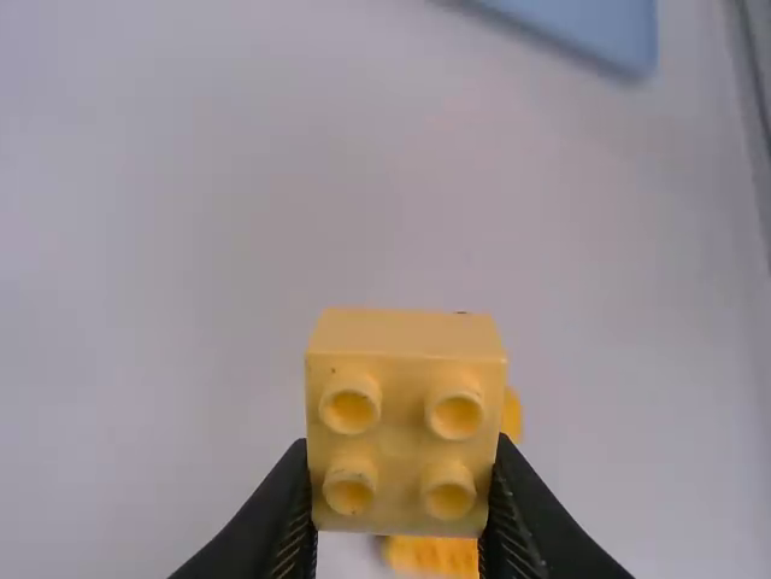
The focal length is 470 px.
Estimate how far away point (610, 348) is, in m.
0.30
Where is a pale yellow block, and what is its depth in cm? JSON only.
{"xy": [405, 386], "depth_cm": 7.8}
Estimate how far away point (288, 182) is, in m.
0.29
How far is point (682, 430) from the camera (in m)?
0.29
